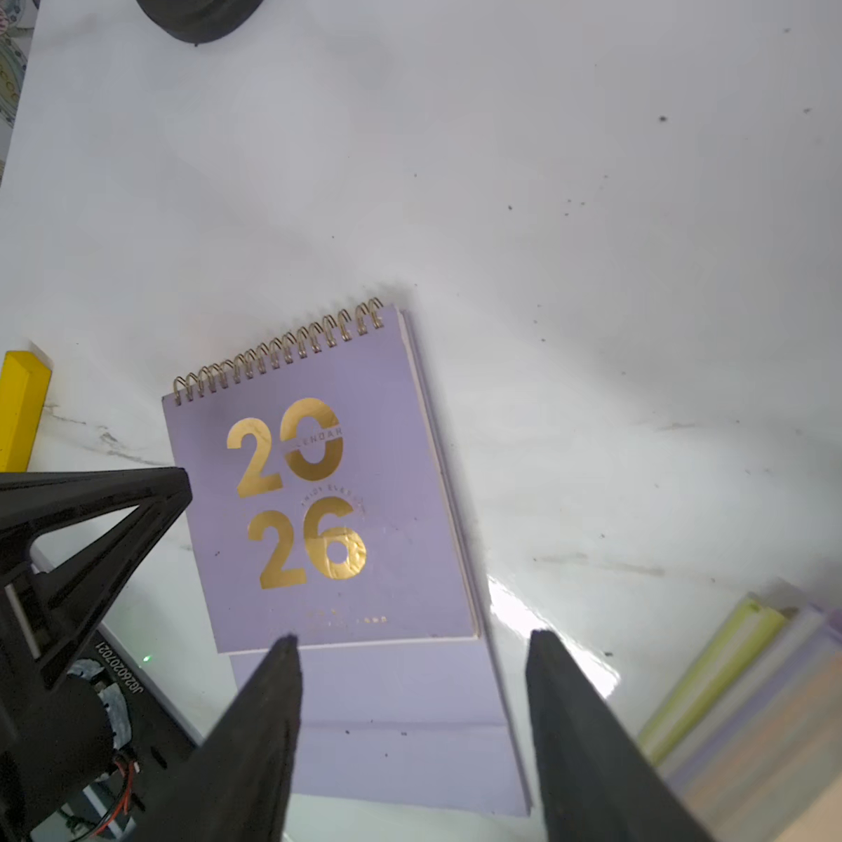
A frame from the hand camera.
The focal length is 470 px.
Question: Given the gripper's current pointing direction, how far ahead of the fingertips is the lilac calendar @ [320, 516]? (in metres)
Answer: 0.114 metres or so.

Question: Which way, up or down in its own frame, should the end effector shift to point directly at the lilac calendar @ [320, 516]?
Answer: Shift down.

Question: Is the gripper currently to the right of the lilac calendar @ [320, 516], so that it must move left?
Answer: Yes.

